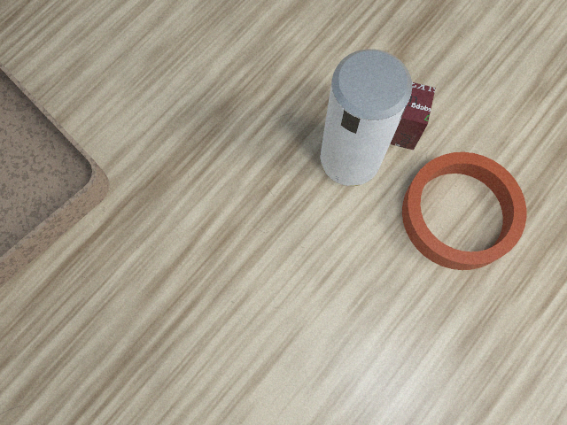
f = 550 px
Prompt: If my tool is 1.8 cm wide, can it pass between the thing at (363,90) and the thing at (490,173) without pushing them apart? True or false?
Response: True

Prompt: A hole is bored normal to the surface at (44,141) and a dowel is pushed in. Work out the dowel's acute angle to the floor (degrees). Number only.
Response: 90

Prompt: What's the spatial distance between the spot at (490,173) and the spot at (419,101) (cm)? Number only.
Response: 8.6

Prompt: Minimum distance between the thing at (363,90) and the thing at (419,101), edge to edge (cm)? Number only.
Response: 1.1

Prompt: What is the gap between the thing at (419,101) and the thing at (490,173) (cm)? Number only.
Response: 2.1

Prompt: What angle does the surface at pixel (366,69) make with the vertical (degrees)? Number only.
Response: 90

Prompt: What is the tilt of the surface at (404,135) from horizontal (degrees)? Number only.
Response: 90

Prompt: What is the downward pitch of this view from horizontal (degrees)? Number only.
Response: 73

